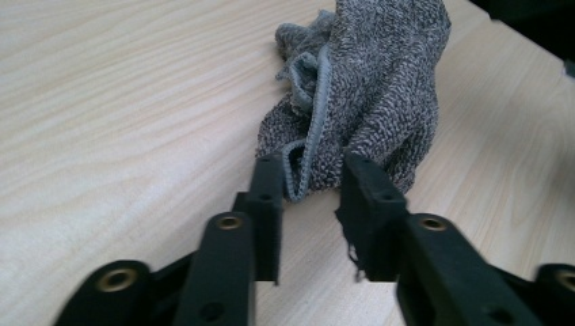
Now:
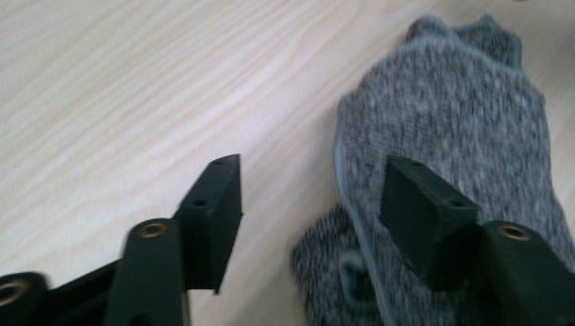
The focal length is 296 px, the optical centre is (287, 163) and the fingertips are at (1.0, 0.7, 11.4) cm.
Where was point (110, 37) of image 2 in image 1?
[110, 29]
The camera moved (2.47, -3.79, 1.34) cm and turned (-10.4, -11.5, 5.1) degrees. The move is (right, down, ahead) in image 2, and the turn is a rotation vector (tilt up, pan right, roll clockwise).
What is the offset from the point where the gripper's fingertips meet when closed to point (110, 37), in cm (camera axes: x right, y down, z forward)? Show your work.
Same point in image 1: (110, 29)
Lens distortion: small
Without the rotation = (110, 29) rotated by (10.4, 11.5, -5.1) degrees = (158, -10)
Parallax in x = 158 − 110 = 48 px
Pixels from centre = 158 − 287 = -129 px
Depth = (focal length × move right − pixels from centre × move ahead) ÷ parallax = (296 × 2.47 − (-129) × 1.34) ÷ 48 = (731.12 − (-172.86)) ÷ 48 = 903.98 ÷ 48 = 18.8 cm
Right of the camera ≈ -11.4 cm
Down from the camera ≈ -8.1 cm
From the fingertips = (right, down, depth) − fingertips = (-11.4, -8.1, 18.8) − (1.0, 0.7, 11.4) = (-12.4, -8.8, 7.4) cm
Would the fingertips close on that exact spot? no
